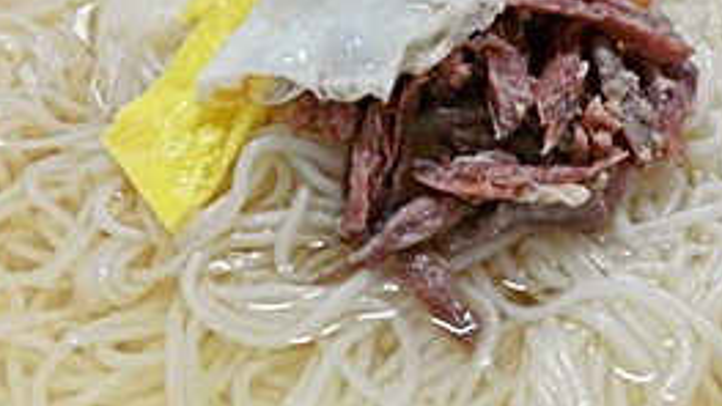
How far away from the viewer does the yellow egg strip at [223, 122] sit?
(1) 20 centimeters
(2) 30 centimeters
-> 2
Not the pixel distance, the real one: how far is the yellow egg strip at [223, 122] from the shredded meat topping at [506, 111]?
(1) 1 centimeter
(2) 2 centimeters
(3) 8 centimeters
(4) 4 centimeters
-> 4
